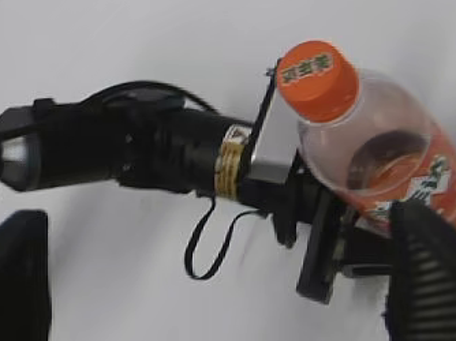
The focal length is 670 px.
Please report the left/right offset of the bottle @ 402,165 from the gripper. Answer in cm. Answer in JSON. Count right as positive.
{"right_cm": 8.2}
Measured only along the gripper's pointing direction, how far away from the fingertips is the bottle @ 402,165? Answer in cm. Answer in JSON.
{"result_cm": 15.6}
